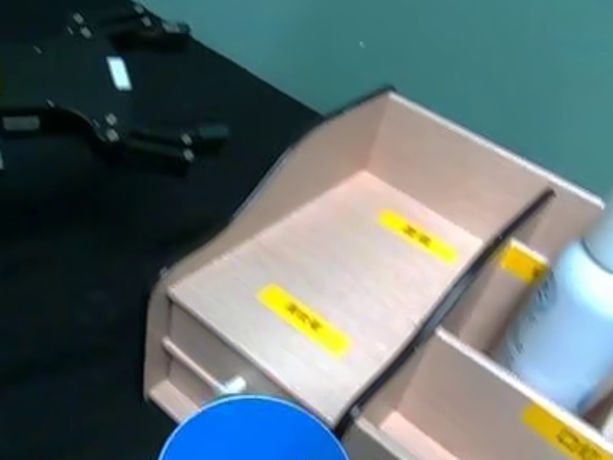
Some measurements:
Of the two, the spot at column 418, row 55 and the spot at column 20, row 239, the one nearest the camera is the spot at column 20, row 239.
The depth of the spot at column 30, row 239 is 43 cm.
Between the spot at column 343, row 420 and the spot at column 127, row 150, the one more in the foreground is the spot at column 343, row 420.
